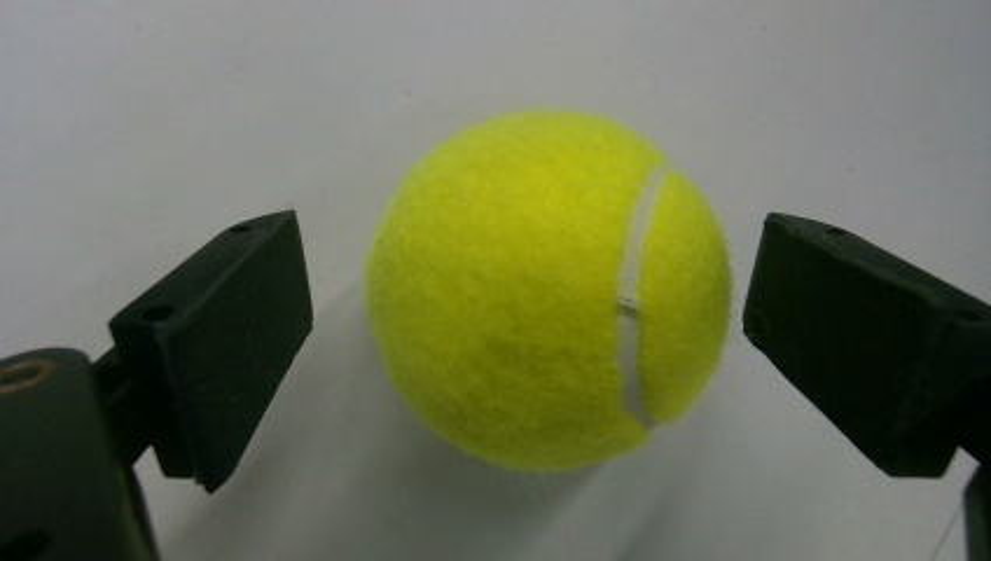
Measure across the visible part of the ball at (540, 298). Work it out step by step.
Actual span ≈ 5.5 cm
Opposite edges: (422, 417), (670, 169)
Apparent span = √((670 - 422)² + (417 - 169)²) = 351 px
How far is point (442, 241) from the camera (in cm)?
7.1
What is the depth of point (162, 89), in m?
0.13
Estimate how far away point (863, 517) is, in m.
0.13
